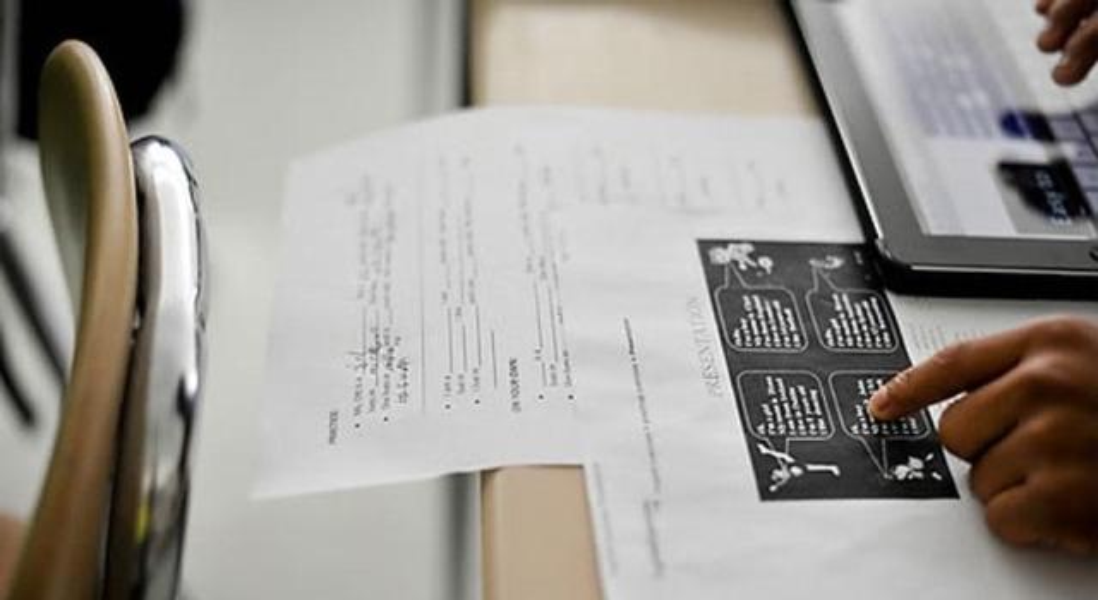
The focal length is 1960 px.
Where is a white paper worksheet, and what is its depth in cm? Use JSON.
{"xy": [474, 278], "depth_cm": 77.8}
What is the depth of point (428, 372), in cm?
73.8
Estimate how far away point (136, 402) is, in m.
0.599
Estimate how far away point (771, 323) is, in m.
0.760
